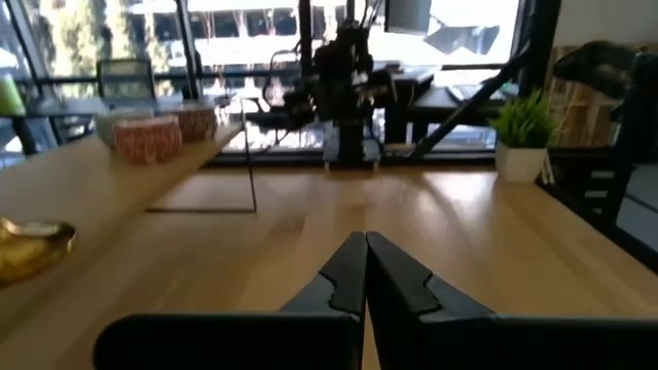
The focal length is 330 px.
1. Can you tell how far pixel [434, 106] is from the camera, in millimetres? No need to be exact. Return JSON.
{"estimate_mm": 1071}
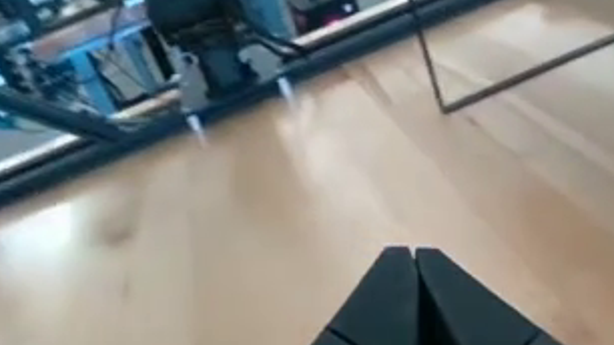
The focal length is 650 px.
2. Can you tell how far pixel [69, 49] is from the camera, in millimetres? No need to be exact. Return JSON.
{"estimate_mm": 1926}
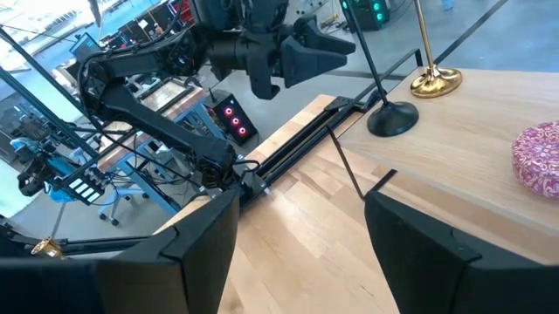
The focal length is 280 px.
3. Can you tell how far pixel [311, 203] is from the camera, in millimetres? No need to be exact. Return JSON.
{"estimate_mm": 570}
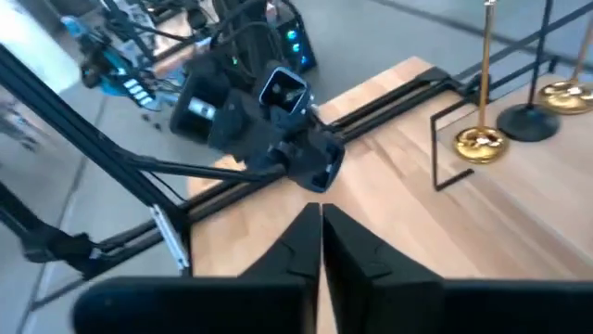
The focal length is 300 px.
4. Can you tell how far pixel [28, 241] is from the camera, in millimetres? No need to be exact. Return JSON.
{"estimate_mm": 619}
